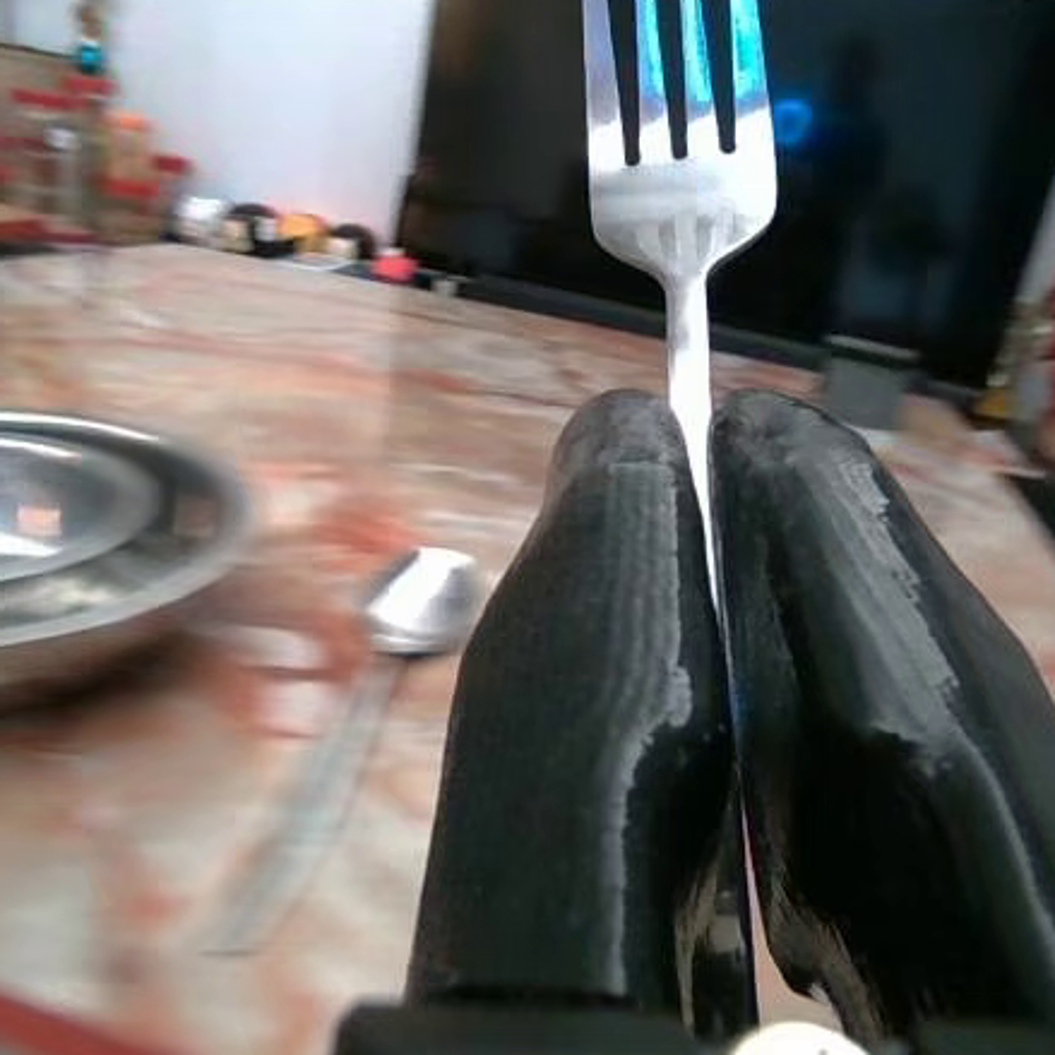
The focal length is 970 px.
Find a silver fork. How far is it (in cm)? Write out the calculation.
Position in the image: (669, 217)
Edge pixels: (595, 228), (768, 221)
Size in the image = √((768 − 595)² + (228 − 221)²) = 173 px
Real size ≈ 2.1 cm
Depth = focal length × real size / size in the image = 970 × 2.1 / 173 = 11.8 cm
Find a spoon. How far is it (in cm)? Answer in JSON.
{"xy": [424, 601], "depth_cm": 33.1}
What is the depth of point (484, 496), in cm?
48.9
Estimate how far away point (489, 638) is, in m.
0.07
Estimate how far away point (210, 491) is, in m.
0.33
